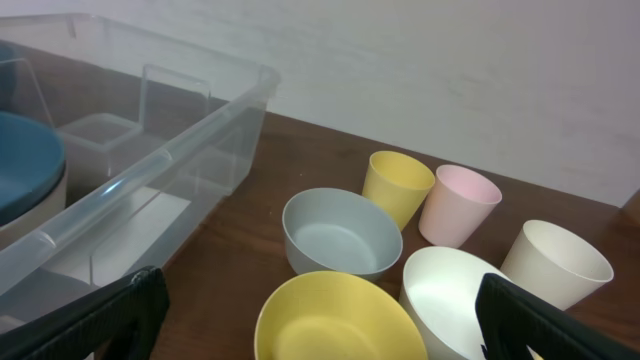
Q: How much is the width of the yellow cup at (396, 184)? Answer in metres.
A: 0.069 metres.
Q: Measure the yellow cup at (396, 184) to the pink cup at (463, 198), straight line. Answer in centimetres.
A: 7.5 centimetres.
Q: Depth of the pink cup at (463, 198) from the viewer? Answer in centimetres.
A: 34.1 centimetres.
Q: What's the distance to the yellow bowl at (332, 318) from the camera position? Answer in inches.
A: 10.6 inches.
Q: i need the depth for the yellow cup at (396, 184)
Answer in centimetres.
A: 33.3 centimetres.
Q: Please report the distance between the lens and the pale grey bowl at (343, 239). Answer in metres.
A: 0.362 metres.
